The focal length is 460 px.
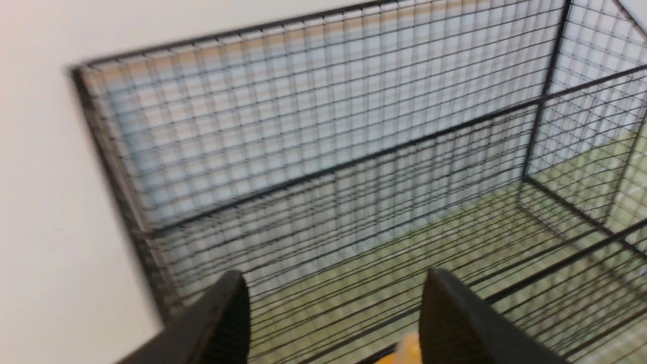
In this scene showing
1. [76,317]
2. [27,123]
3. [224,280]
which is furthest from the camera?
[76,317]

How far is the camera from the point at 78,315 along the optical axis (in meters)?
0.318

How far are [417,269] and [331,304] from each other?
0.090 metres

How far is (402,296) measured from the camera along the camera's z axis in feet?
1.337

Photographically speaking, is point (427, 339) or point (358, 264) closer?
point (427, 339)

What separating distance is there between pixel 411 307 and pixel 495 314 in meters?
0.319

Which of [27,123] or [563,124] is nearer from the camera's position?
[27,123]

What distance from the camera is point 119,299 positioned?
0.328 meters

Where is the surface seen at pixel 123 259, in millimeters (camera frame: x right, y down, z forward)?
(-136, 49, 309)

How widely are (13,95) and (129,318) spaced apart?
186 mm

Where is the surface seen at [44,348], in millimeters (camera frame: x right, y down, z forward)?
(-196, 112, 320)

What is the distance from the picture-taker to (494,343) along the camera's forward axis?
0.080 meters

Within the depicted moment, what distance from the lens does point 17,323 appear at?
0.298m

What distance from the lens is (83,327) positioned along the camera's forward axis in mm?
326

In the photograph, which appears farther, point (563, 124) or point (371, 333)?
point (563, 124)

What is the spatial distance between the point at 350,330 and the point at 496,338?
1.017 feet

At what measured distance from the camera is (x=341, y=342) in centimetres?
36.5

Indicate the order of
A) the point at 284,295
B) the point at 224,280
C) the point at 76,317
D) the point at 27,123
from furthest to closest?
the point at 284,295 > the point at 76,317 > the point at 27,123 > the point at 224,280

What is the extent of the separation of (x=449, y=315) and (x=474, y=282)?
0.304 m

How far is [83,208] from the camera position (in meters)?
0.273

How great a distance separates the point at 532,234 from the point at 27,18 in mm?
450

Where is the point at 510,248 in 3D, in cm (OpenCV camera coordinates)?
(18.2, 6.0, 45.2)

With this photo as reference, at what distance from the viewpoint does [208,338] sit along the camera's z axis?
0.271 feet
